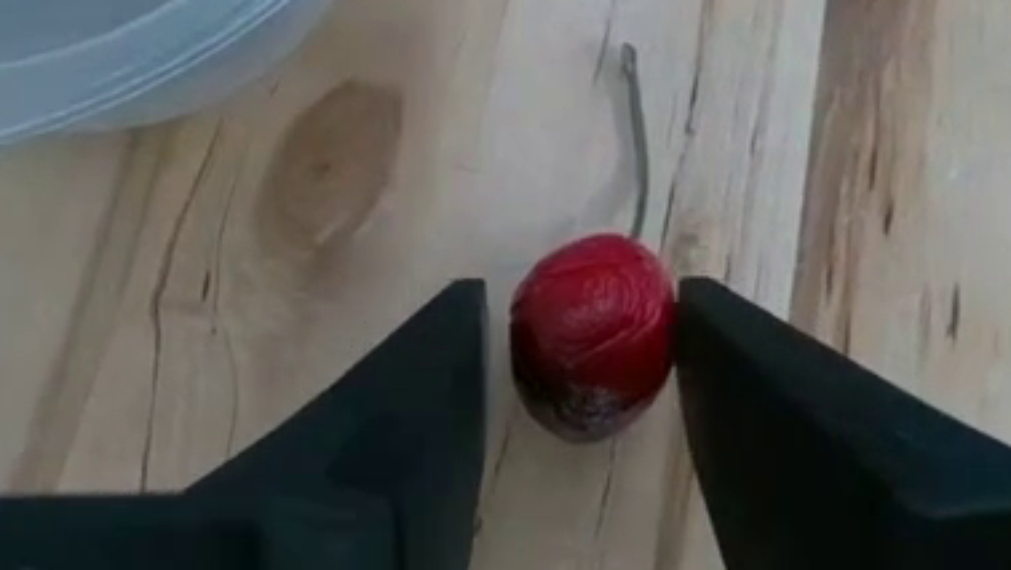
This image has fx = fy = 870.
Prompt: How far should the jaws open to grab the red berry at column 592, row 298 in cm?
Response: 1.8 centimetres

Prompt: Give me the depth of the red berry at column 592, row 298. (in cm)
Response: 9.8 centimetres

